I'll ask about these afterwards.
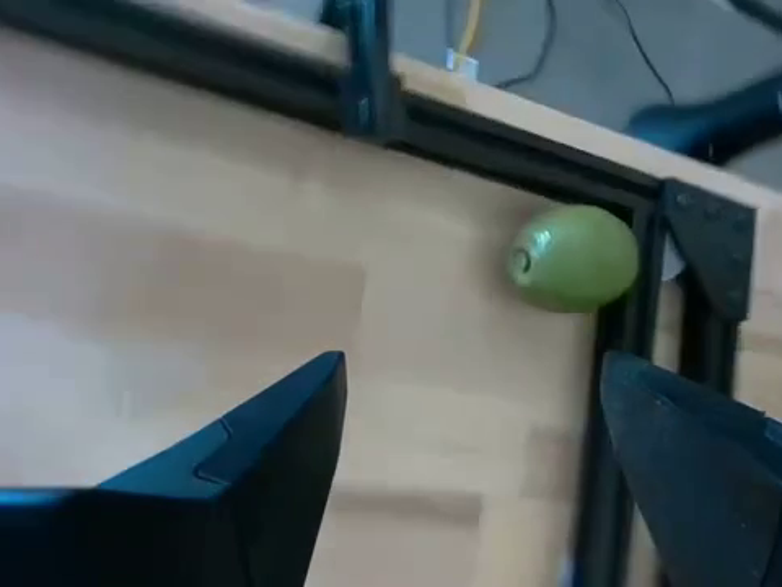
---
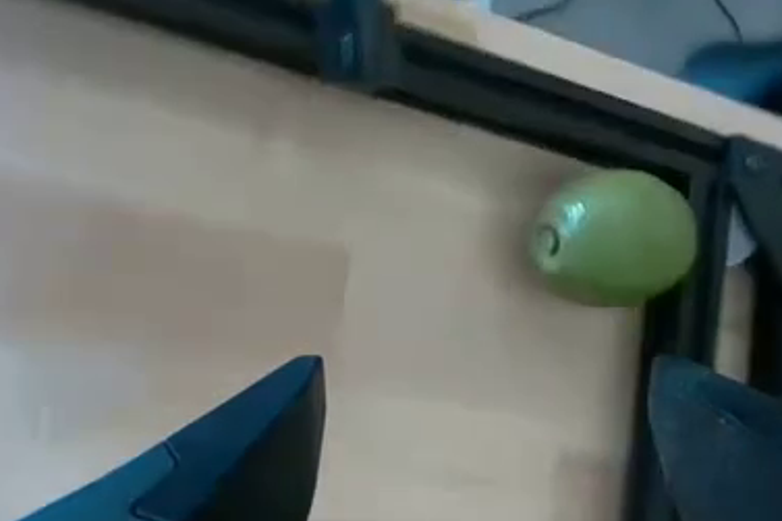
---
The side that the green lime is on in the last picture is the right.
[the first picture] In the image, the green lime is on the right.
